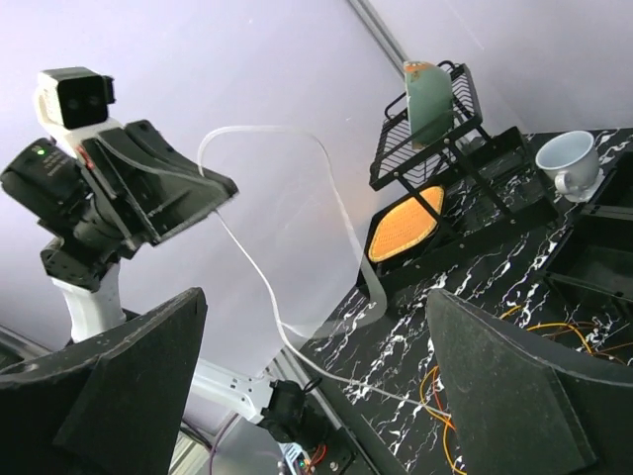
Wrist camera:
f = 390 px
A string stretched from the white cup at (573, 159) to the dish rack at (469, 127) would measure 22.1 centimeters.
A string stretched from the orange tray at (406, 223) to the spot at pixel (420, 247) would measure 9.1 centimeters.
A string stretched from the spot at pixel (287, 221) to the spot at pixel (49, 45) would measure 57.7 centimeters.
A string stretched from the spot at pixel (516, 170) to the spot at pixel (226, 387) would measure 72.1 centimeters.
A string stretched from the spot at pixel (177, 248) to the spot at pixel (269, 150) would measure 30.5 centimeters.
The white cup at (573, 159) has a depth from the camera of 64.1 centimeters.
